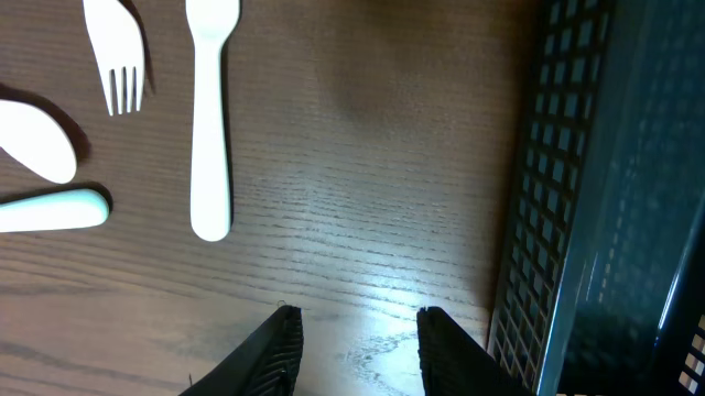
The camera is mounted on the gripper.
**Determine the left-right offset of the long handle at (209, 176) from the fingertips. Answer in cm.**
To be in line with the long handle at (209, 176), the fingertips should slide 7.8 centimetres left.

**Does the fork at (114, 28) sit on the left-hand side of the gripper in this picture? Answer yes or no.**
yes

**How much reach is still needed along the approach axis to get level with the long handle at (209, 176)? Answer in cm.**
The approach-axis offset between the TCP and the long handle at (209, 176) is 10.8 centimetres.

